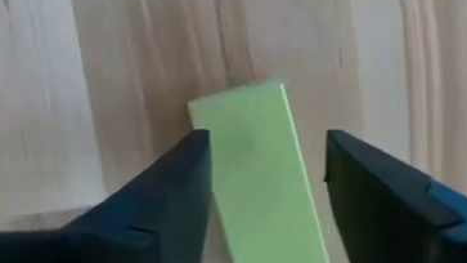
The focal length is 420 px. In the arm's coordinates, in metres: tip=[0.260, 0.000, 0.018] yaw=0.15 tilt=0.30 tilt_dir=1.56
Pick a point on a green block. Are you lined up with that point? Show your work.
Green block: at (256, 183)
Where the gripper would land: (269, 136)
Gap right in the picture ≈ -0.003 m
Gap up in the picture ≈ -0.015 m
Picture right, in the arm's axes = (cos(yaw), sin(yaw)) = (cos(0.15), sin(0.15)) = (0.989, 0.149)
Picture up, in the arm's axes = (-sin(yaw), cos(yaw)) = (-0.149, 0.989)
Move = gap right * picture right + gap up * picture up = -0.003 * (0.989, 0.149) + (-0.015) * (-0.149, 0.989) = (-0.001, -0.015) m
Target = tip + move = (0.260, 0.000) + (-0.001, -0.015) = (0.259, -0.015) m
Length of the move = sqrt((-0.001)^2 + (-0.015)^2) = 0.015 m
Lined up (within 0.02 m)? 0.015 < 0.02, so yes
